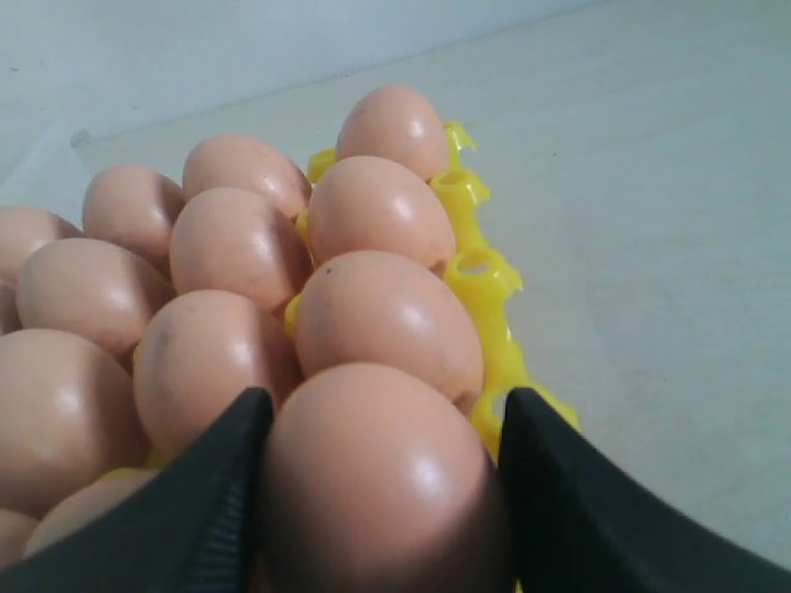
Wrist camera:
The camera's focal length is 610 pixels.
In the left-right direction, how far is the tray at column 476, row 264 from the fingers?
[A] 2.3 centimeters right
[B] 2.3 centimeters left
A
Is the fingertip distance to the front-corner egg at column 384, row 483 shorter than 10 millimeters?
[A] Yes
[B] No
B
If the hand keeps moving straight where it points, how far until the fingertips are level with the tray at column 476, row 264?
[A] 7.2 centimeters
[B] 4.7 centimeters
B
